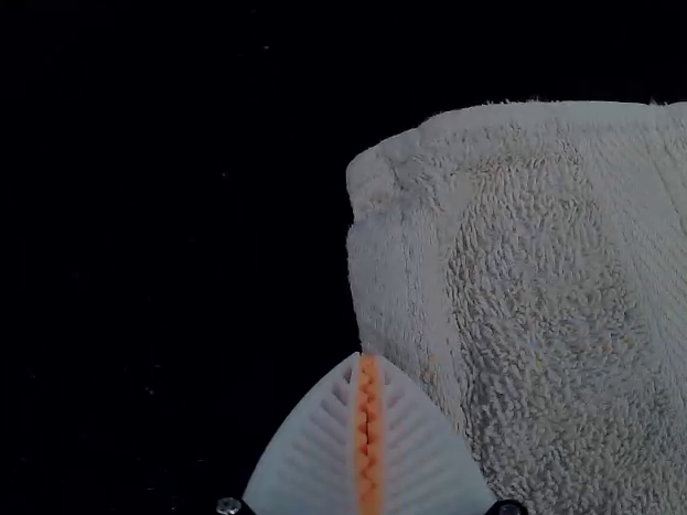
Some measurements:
Tell me how far it is between the surface at column 577, row 107 and the surface at column 500, row 152. Tell me briefly. 2.7cm or so.
Report the depth value at the surface at column 502, row 394. Tell me briefly. Looks like 11.3cm.
How far away from the viewer does the surface at column 527, row 169 sit? Tell me briefly. About 13.2cm.
how far away is the surface at column 630, row 502 from the camera in this shot
Tell me briefly. Depth: 10.2cm.
Please report how much more distance separates the camera from the surface at column 577, row 107 than from the surface at column 522, row 428. Tell me briefly. Roughly 2.8cm.
Tell me if the surface at column 589, row 208 is beyond 20cm from the camera. no
